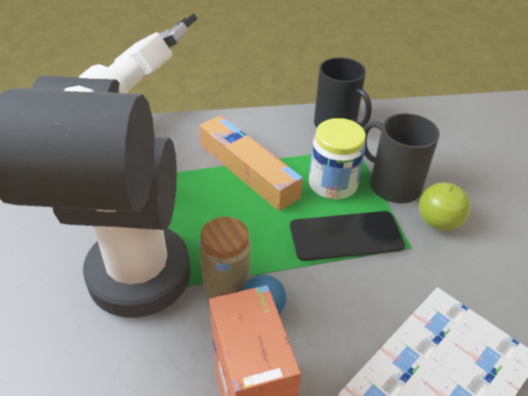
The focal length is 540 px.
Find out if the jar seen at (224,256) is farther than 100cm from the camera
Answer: No
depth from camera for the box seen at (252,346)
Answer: The camera is 47.5cm from the box seen at (252,346).
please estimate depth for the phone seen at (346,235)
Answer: I'd estimate 76.5cm.
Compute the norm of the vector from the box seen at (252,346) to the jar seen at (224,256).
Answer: I'd say 16.4cm.
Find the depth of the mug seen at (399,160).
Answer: About 76.9cm.
